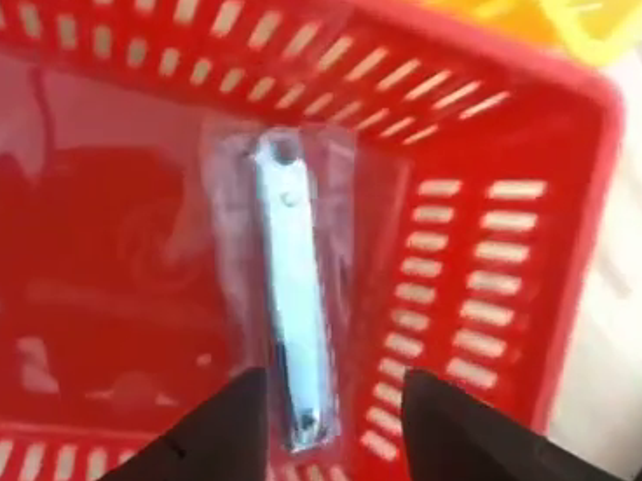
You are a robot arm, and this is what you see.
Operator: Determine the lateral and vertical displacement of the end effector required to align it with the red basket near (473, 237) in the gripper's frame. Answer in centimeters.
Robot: right: 3.0cm, then up: 2.2cm
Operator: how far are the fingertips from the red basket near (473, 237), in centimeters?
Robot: about 4.7cm
